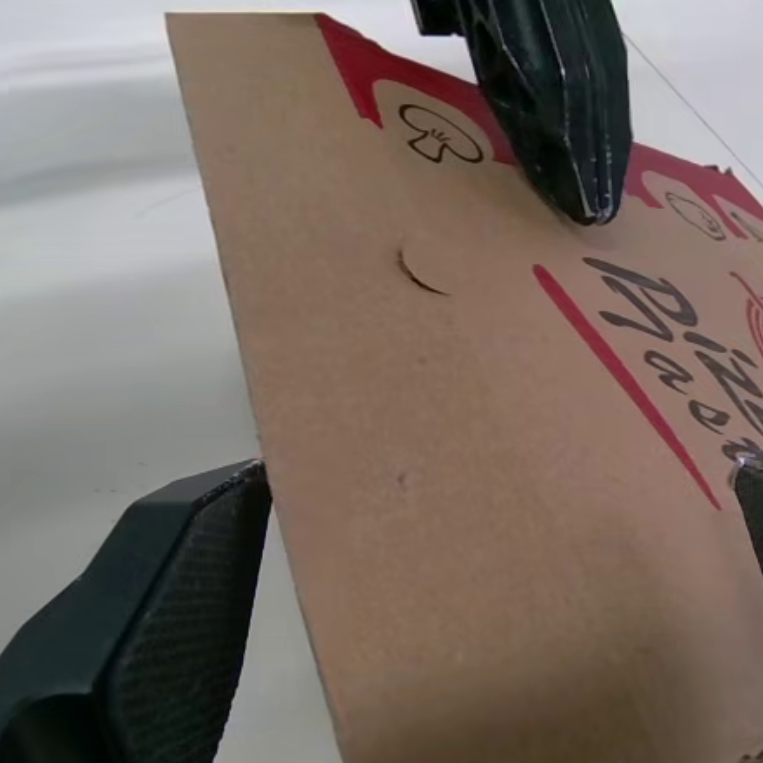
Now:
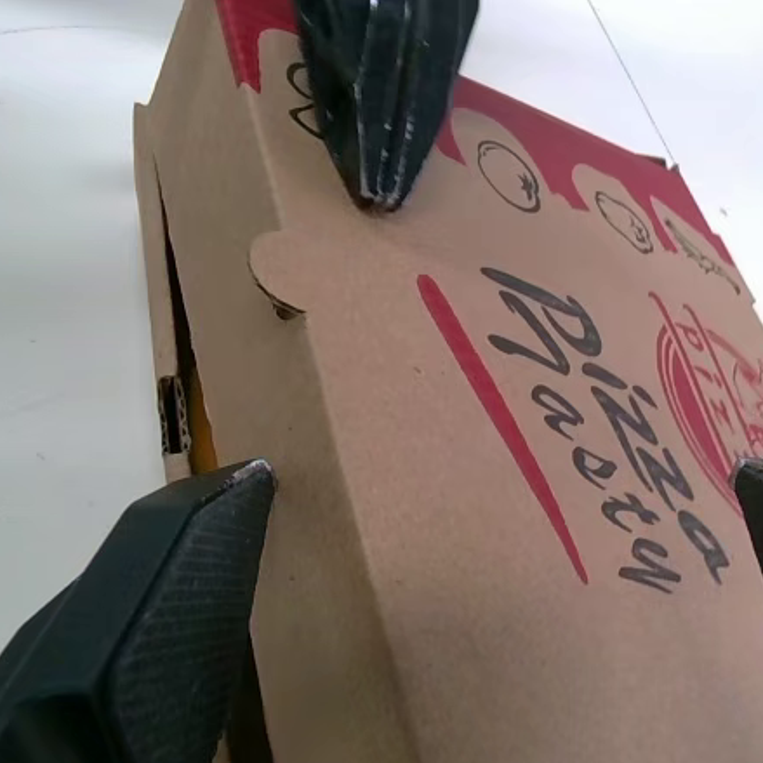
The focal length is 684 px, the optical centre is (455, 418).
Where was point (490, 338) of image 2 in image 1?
[601, 313]
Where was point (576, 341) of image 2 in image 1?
[674, 314]
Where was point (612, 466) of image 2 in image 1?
[726, 416]
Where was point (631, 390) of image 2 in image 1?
[731, 353]
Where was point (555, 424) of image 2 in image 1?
[669, 382]
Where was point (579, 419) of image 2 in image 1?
[689, 377]
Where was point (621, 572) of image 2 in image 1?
hidden
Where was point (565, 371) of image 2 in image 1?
[669, 338]
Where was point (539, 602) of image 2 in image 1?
[683, 523]
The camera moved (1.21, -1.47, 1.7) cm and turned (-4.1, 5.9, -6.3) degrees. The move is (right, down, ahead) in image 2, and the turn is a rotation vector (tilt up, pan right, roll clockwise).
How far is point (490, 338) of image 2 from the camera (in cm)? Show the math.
In image 1: (601, 313)
Lens distortion: small
Corrected for the turn = (601, 313) rotated by (4.1, -5.9, 6.3) degrees = (543, 277)
Parallax in y = 277 - 338 = -61 px
Pixels from centre = 277 - 418 = -141 px
Depth = (focal length * move down - pixels from centre * move ahead) / parallax = (684 * (-1.47) - (-141) * 1.7) / (-61) = (-1005.48 - (-239.7)) / (-61) = -765.78 / (-61) = 12.6 cm
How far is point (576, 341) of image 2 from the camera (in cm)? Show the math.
In image 1: (674, 314)
Lens distortion: small
Corrected for the turn = (674, 314) rotated by (4.1, -5.9, 6.3) degrees = (613, 288)
Parallax in y = 288 - 341 = -53 px
Pixels from centre = 288 - 418 = -130 px
Depth = (focal length * move down - pixels from centre * move ahead) / parallax = (684 * (-1.47) - (-130) * 1.7) / (-53) = (-1005.48 - (-221)) / (-53) = -784.48 / (-53) = 14.8 cm
